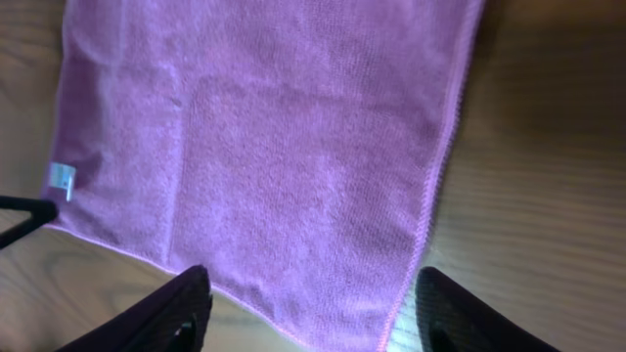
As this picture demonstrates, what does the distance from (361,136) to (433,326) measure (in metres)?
0.102

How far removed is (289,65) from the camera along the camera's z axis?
0.178 metres

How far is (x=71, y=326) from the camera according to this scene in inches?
13.40

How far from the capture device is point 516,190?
138 mm

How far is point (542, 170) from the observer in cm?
13.3

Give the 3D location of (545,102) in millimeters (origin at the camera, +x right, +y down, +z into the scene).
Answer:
(97, -30, 129)

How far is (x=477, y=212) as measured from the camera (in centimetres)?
14.6

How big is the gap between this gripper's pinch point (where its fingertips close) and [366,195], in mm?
84

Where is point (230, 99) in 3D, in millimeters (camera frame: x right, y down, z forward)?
(-50, -48, 200)

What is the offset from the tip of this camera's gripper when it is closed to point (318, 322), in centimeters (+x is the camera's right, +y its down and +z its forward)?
(0.5, 5.6, 9.9)

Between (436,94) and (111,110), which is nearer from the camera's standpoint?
(436,94)

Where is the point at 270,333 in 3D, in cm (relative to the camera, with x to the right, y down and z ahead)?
(-2.7, 10.8, 21.3)

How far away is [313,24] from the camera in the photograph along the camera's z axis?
16.9 centimetres

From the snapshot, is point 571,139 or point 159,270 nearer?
point 571,139

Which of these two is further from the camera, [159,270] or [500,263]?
[159,270]

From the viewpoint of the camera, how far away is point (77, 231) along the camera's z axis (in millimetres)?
290

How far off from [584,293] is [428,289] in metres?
0.098

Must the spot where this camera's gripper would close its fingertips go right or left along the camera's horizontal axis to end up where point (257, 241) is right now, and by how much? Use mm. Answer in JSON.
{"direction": "left", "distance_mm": 34}

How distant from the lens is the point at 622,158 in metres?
0.121

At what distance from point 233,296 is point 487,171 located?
0.588 ft

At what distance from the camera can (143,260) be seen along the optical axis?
263 mm

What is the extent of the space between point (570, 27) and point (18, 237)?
1.186 feet

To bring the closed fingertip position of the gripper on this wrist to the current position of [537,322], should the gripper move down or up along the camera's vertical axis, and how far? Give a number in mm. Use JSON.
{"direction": "down", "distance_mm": 32}

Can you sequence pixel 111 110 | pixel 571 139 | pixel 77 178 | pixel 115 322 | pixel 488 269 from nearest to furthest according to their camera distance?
pixel 115 322
pixel 571 139
pixel 488 269
pixel 111 110
pixel 77 178

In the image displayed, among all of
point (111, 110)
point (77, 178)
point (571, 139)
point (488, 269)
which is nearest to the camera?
point (571, 139)

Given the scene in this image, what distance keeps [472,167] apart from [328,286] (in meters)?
0.104

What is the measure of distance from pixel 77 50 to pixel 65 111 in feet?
0.190
